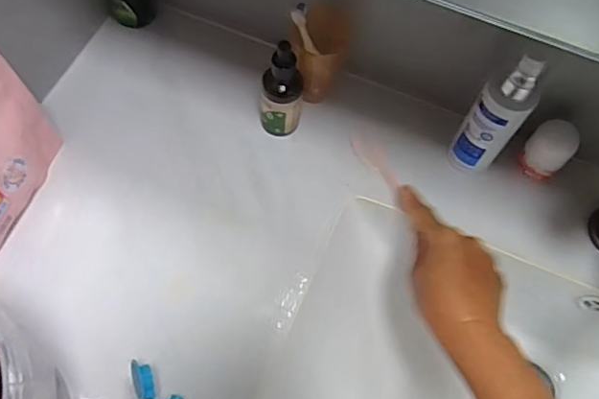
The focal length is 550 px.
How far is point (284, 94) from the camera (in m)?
0.469
